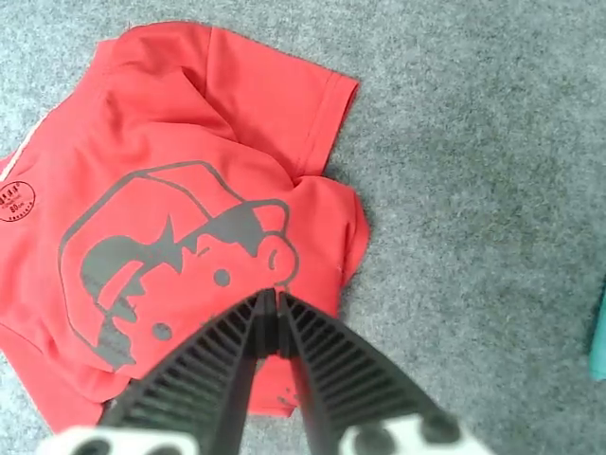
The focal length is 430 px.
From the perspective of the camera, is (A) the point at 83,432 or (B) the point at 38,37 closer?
(A) the point at 83,432

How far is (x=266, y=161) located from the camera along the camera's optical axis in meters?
0.243

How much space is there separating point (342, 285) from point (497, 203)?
10.8cm

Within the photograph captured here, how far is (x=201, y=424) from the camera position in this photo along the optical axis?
0.080 m

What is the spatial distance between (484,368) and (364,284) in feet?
0.295

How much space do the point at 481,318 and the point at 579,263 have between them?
0.068m

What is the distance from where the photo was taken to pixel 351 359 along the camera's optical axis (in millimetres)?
97

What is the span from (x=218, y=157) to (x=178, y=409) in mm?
167

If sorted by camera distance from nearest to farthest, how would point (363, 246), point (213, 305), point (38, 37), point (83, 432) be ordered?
1. point (83, 432)
2. point (213, 305)
3. point (363, 246)
4. point (38, 37)

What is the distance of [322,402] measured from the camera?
8.6 centimetres

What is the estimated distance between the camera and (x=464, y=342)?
266mm

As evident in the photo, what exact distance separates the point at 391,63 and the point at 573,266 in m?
0.167

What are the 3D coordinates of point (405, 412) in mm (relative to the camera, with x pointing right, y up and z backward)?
(20, -35, -80)

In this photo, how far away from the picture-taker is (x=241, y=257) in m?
0.221

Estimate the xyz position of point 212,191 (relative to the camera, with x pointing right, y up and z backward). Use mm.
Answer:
(-47, 20, -227)

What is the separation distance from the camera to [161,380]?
0.091m

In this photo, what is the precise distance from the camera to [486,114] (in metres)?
0.262

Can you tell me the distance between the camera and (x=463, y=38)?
262 millimetres

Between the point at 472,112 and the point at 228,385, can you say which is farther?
the point at 472,112

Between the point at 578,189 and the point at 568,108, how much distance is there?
0.161 feet

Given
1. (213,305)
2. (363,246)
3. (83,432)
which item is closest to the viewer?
(83,432)

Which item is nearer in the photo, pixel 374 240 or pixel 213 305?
pixel 213 305

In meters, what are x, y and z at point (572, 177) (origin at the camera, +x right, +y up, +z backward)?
(0.164, 0.031, -0.260)
